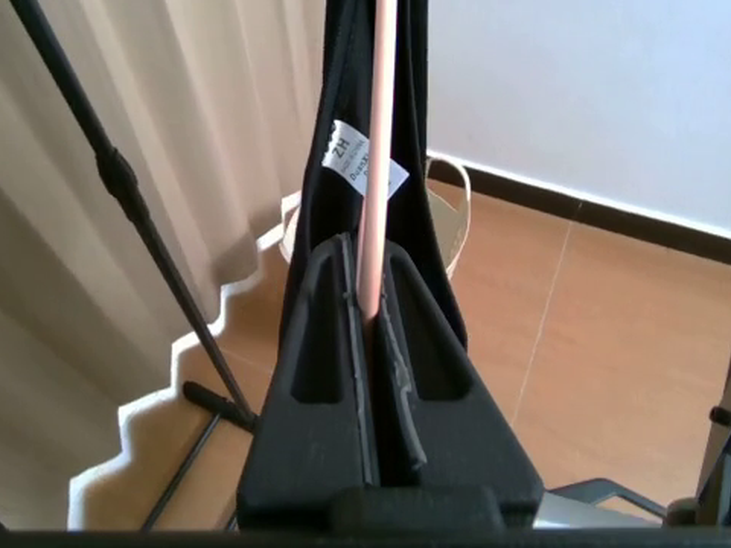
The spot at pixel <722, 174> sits 127 centimeters from the camera.
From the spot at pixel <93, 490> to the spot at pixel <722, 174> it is 167 centimeters.
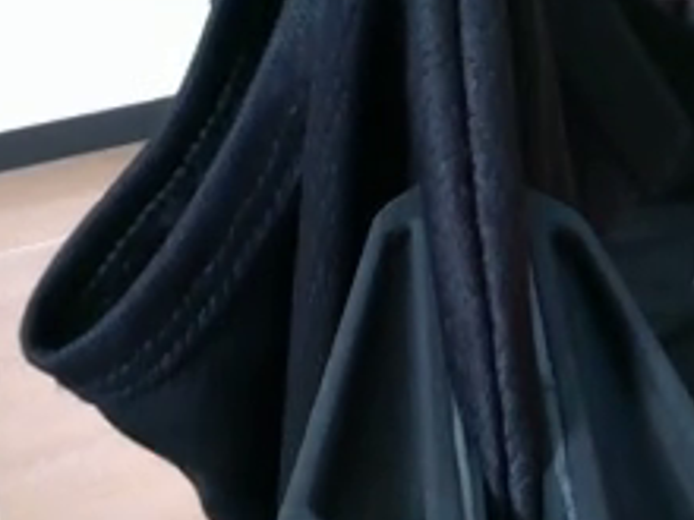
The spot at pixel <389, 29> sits 13 centimeters from the camera.
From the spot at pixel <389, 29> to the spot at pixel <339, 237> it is 3 centimeters.
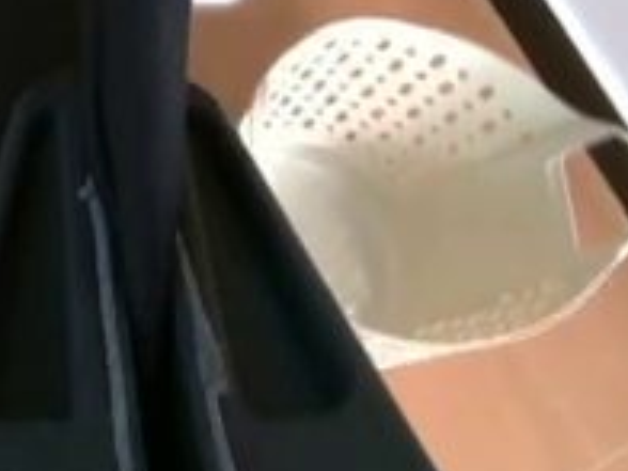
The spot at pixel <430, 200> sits 138 centimeters from the camera.
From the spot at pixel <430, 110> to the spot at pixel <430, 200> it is 12 centimeters.
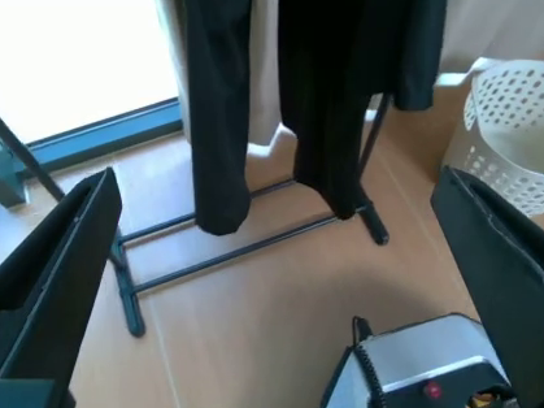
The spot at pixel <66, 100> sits 130 centimeters from the camera.
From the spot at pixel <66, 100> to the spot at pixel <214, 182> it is 90 centimeters.
